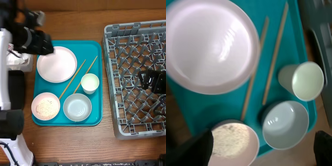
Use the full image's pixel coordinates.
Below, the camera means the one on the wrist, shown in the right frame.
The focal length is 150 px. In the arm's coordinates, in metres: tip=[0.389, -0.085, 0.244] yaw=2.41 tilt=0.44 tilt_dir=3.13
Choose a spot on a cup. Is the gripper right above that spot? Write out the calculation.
Cup: pixel (303, 80)
Going straight down, the gripper lands at: (225, 80)
Error right in the picture ≈ 0.147 m
Error up in the picture ≈ 0.004 m
Picture right, in the arm's axes = (cos(yaw), sin(yaw)) = (cos(2.41), sin(2.41)) = (-0.744, 0.668)
Picture up, in the arm's axes = (-sin(yaw), cos(yaw)) = (-0.668, -0.744)
Move = error right · picture right + error up · picture up = 0.147 · (-0.744, 0.668) + 0.004 · (-0.668, -0.744) = (-0.112, 0.095) m
Target = tip + move = (0.389, -0.085) + (-0.112, 0.095) = (0.277, 0.010) m
Length of the move = √((-0.112)² + 0.095²) = 0.147 m
Lined up (within 0.02 m)? 0.147 ≥ 0.02, so no
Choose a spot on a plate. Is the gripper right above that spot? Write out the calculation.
Plate: pixel (206, 44)
Going straight down, the gripper lands at: (225, 80)
Error right in the picture ≈ -0.035 m
Error up in the picture ≈ 0.076 m
Picture right, in the arm's axes = (cos(yaw), sin(yaw)) = (cos(2.41), sin(2.41)) = (-0.744, 0.668)
Picture up, in the arm's axes = (-sin(yaw), cos(yaw)) = (-0.668, -0.744)
Move = error right · picture right + error up · picture up = -0.035 · (-0.744, 0.668) + 0.076 · (-0.668, -0.744) = (-0.025, -0.080) m
Target = tip + move = (0.389, -0.085) + (-0.025, -0.080) = (0.364, -0.165) m
Length of the move = √((-0.025)² + (-0.080)²) = 0.084 m
Lined up (within 0.02 m)? 0.084 ≥ 0.02, so no
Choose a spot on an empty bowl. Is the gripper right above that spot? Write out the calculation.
Empty bowl: pixel (286, 124)
Going straight down, the gripper lands at: (225, 80)
Error right in the picture ≈ 0.153 m
Error up in the picture ≈ -0.124 m
Picture right, in the arm's axes = (cos(yaw), sin(yaw)) = (cos(2.41), sin(2.41)) = (-0.744, 0.668)
Picture up, in the arm's axes = (-sin(yaw), cos(yaw)) = (-0.668, -0.744)
Move = error right · picture right + error up · picture up = 0.153 · (-0.744, 0.668) + (-0.124) · (-0.668, -0.744) = (-0.031, 0.194) m
Target = tip + move = (0.389, -0.085) + (-0.031, 0.194) = (0.358, 0.109) m
Length of the move = √((-0.031)² + 0.194²) = 0.196 m
Lined up (within 0.02 m)? 0.196 ≥ 0.02, so no
